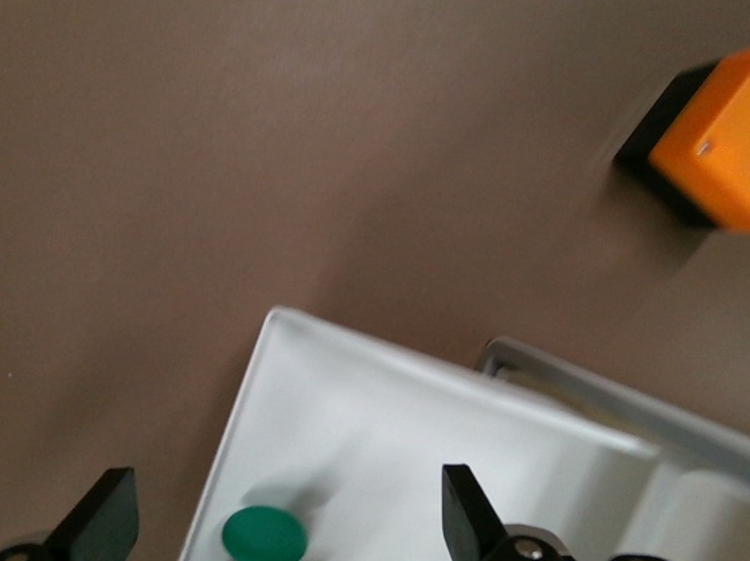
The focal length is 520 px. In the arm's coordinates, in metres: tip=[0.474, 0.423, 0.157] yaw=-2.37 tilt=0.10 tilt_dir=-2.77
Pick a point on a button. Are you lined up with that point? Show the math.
Button: at (265, 540)
Where the gripper would land: (283, 392)
Gap right in the image ≈ -0.010 m
Gap up in the image ≈ -0.060 m
Image right, in the arm's axes = (cos(yaw), sin(yaw)) = (cos(-2.37), sin(-2.37)) = (-0.717, -0.697)
Image up, in the arm's axes = (-sin(yaw), cos(yaw)) = (0.697, -0.717)
Move = gap right × image right + gap up × image up = -0.010 × (-0.717, -0.697) + (-0.060) × (0.697, -0.717) = (-0.035, 0.050) m
Target = tip + move = (0.474, 0.423) + (-0.035, 0.050) = (0.439, 0.473) m
Length of the move = √((-0.035)² + 0.050²) = 0.061 m
Lined up (within 0.02 m)? 0.061 ≥ 0.02, so no
